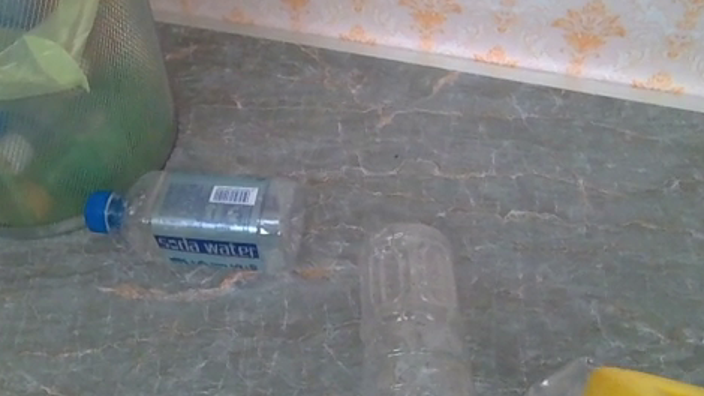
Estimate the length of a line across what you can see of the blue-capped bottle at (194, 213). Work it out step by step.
Real span ≈ 6.7 cm
Edge pixels: (191, 265), (197, 172)
Span in pixels = √((197 − 191)² + (265 − 172)²) = 93 px
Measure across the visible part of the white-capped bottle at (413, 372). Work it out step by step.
Real span ≈ 5.7 cm
Edge pixels: (364, 374), (469, 370)
Span in pixels = √((469 − 364)² + (374 − 370)²) = 105 px
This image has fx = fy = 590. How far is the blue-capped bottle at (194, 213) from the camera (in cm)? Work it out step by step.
Distance = focal length × real span / span in pixels = 590 × 6.7 / 93 = 42.5 cm
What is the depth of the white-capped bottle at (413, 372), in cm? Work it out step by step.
Distance = focal length × real span / span in pixels = 590 × 5.7 / 105 = 32.0 cm
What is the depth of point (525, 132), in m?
0.494
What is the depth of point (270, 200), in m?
0.403
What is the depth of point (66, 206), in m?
0.458
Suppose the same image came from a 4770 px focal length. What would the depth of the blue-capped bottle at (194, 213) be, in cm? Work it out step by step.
Distance = focal length × real span / span in pixels = 4770 × 6.7 / 93 = 343.6 cm
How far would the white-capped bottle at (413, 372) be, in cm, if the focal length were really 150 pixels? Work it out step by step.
Distance = focal length × real span / span in pixels = 150 × 5.7 / 105 = 8.1 cm
